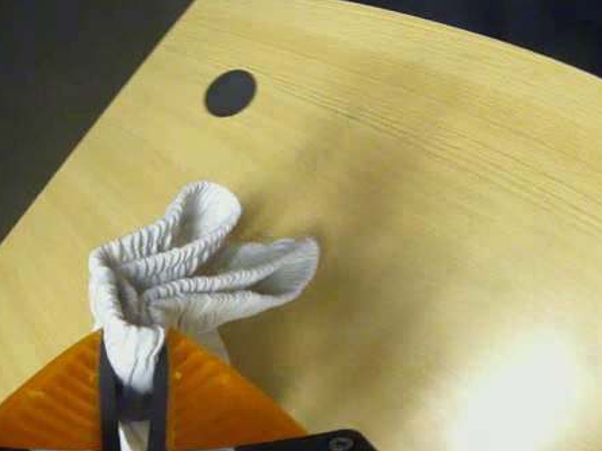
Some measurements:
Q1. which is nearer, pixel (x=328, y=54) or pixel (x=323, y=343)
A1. pixel (x=323, y=343)

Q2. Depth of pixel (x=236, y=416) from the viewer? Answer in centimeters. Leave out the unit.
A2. 9.8

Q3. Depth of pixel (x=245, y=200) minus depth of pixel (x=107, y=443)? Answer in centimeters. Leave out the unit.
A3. 26.4

